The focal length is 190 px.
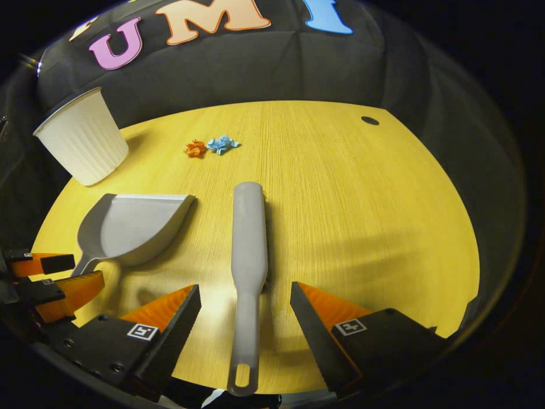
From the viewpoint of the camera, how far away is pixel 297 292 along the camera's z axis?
140 millimetres

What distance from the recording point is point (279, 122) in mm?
461

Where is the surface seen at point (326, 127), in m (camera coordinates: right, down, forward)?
(0.148, -0.227, 0.441)

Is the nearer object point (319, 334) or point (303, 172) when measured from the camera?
point (319, 334)

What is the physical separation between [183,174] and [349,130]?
0.425m

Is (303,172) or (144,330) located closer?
(144,330)

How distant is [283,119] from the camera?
1.549 ft

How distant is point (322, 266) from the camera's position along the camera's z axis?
226 mm

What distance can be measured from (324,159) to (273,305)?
0.307 m

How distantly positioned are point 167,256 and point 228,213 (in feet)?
0.395

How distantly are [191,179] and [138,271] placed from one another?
0.215 metres

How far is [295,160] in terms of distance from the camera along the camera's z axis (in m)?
0.355

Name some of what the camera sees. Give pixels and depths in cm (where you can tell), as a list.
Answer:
- yellow wooden desktop (371,215): 27.3 cm
- grey long-handled brush (248,262)

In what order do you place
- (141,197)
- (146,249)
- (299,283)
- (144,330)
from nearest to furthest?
(144,330) → (299,283) → (146,249) → (141,197)

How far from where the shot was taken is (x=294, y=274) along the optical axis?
0.220 m

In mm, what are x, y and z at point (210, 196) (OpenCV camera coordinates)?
(-104, -17, 303)

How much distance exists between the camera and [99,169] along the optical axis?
32.2cm

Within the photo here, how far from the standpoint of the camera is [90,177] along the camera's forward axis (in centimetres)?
31.2
